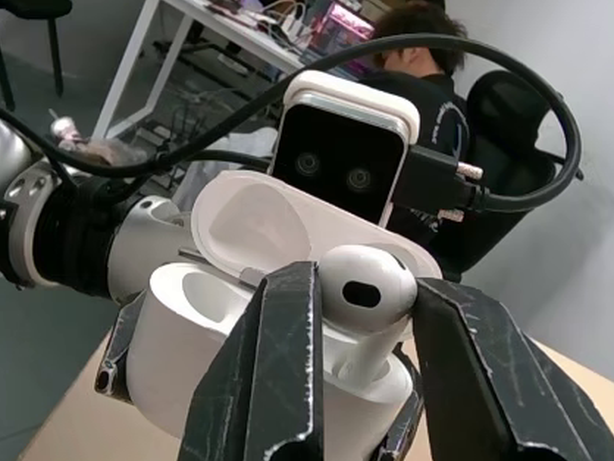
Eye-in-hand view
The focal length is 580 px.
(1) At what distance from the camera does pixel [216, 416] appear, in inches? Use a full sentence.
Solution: From the lens, pixel [216, 416] is about 2.5 inches away.
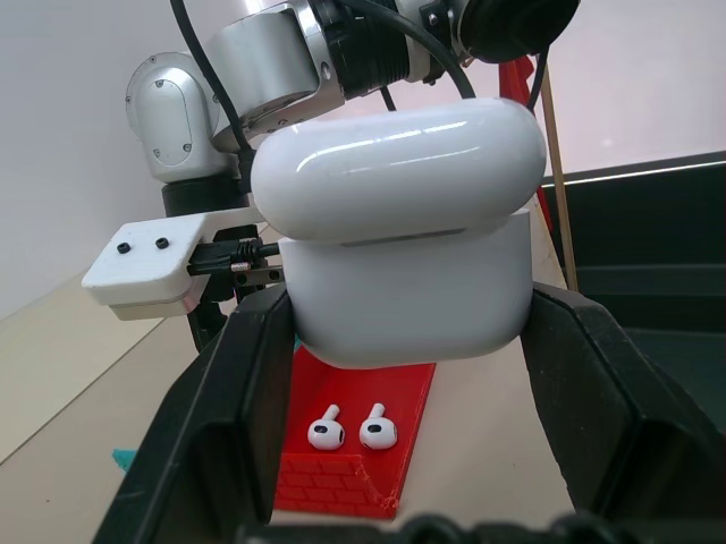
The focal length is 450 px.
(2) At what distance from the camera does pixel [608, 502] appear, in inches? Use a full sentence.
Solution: From the lens, pixel [608, 502] is about 2.5 inches away.
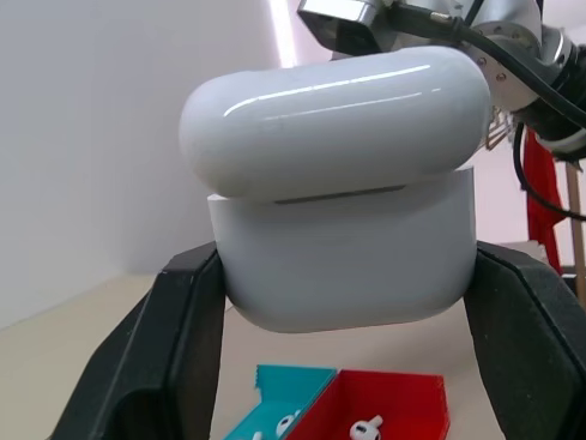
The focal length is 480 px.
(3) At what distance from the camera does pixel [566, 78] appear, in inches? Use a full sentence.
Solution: From the lens, pixel [566, 78] is about 11.8 inches away.
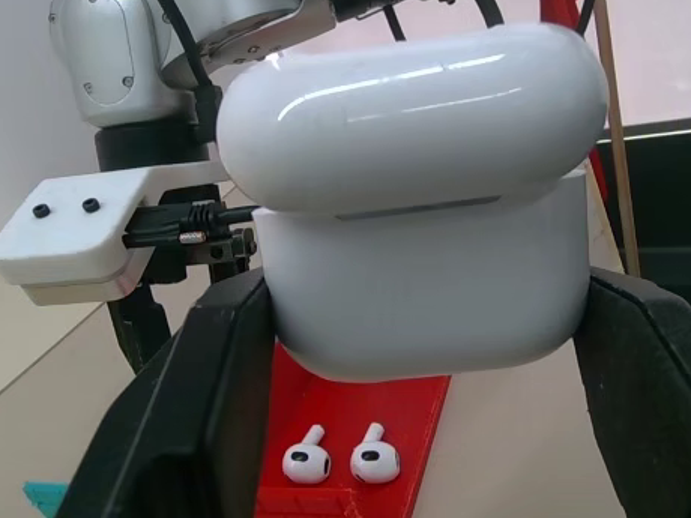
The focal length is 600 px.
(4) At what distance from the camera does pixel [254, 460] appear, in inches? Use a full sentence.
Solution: From the lens, pixel [254, 460] is about 3.2 inches away.
